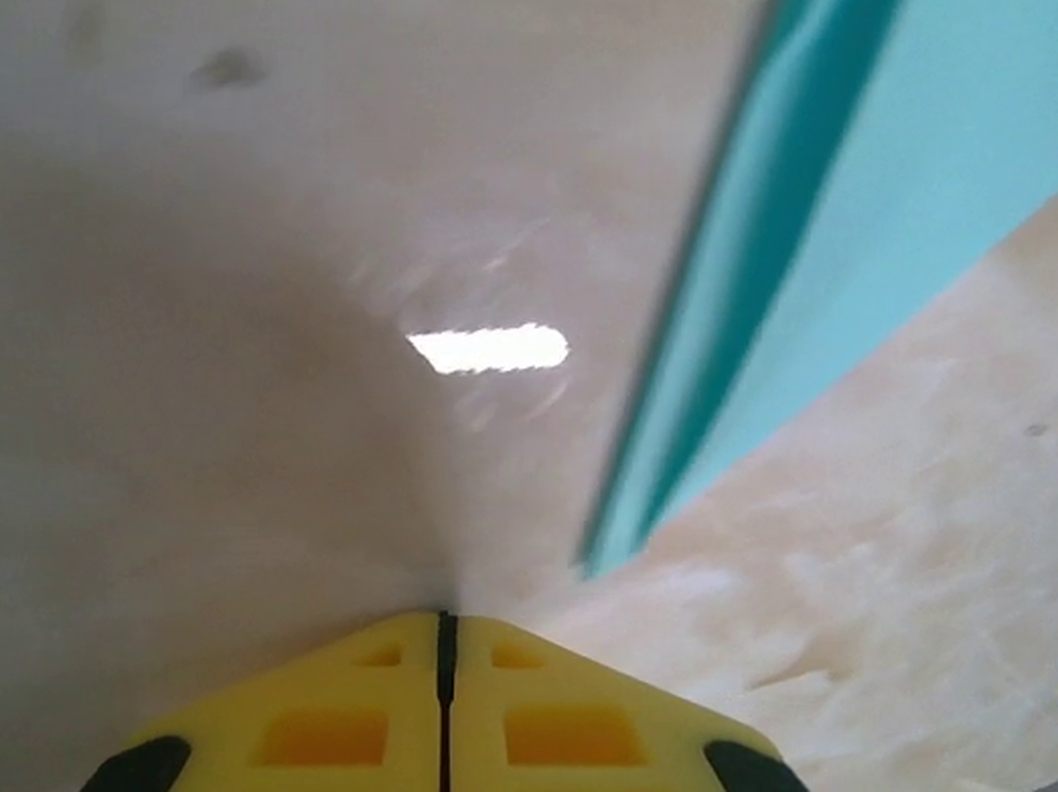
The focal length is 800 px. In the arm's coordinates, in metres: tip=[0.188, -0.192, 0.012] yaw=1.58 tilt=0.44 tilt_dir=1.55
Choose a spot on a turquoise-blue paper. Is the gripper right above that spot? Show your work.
Turquoise-blue paper: pixel (921, 106)
Going straight down, the gripper lands at: (440, 645)
Gap right in the picture ≈ 0.058 m
Gap up in the picture ≈ 0.058 m
Picture right, in the arm's axes = (cos(yaw), sin(yaw)) = (cos(1.58), sin(1.58)) = (-0.009, 1.000)
Picture up, in the arm's axes = (-sin(yaw), cos(yaw)) = (-1.000, -0.009)
Move = gap right × picture right + gap up × picture up = 0.058 × (-0.009, 1.000) + 0.058 × (-1.000, -0.009) = (-0.059, 0.057) m
New position = tip + move = (0.188, -0.192) + (-0.059, 0.057) = (0.129, -0.135) m
Distance to move = √((-0.059)² + 0.057²) = 0.082 m
Lined up (within 0.02 m)? 0.082 ≥ 0.02, so no
